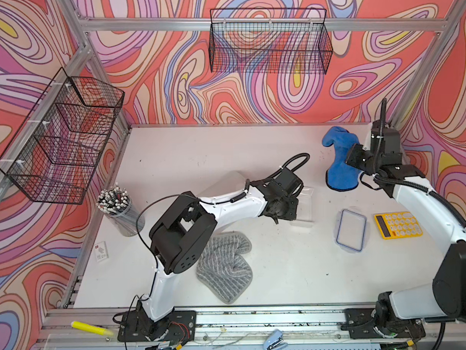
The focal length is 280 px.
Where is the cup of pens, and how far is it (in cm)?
(119, 202), 78.5 cm
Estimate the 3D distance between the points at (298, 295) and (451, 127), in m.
0.718
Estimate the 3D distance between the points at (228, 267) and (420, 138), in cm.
86.7
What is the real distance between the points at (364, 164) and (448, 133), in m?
0.404
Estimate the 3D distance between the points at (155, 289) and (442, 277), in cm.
53.0
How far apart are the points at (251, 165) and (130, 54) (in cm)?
58.9
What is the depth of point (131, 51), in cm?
99.3
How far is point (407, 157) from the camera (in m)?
1.170
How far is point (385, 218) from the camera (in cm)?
93.1
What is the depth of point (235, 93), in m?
1.147
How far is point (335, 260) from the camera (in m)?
0.868
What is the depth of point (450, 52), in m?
0.921
